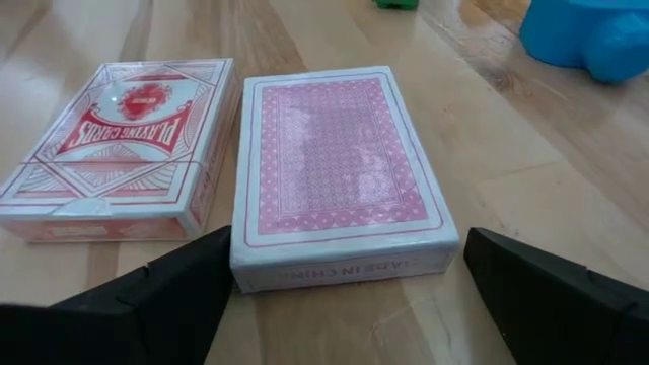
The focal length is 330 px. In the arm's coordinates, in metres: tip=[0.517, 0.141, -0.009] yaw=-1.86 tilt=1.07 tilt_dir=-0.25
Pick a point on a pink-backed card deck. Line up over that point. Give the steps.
Pink-backed card deck: pixel (340, 173)
Where the gripper would land: (356, 239)
Gap right in the picture ≈ -0.005 m
Gap up in the picture ≈ 0.015 m
Picture right, in the arm's axes = (cos(yaw), sin(yaw)) = (cos(-1.86), sin(-1.86)) = (-0.285, -0.958)
Picture up, in the arm's axes = (-sin(yaw), cos(yaw)) = (0.958, -0.285)
Move = gap right × picture right + gap up × picture up = -0.005 × (-0.285, -0.958) + 0.015 × (0.958, -0.285) = (0.016, 0.001) m
Goal = tip + move = (0.517, 0.141) + (0.016, 0.001) = (0.533, 0.142) m
Length of the move = √(0.016² + 0.001²) = 0.016 m
Lined up to begin with (within 0.02 m)? 0.016 < 0.02, so yes
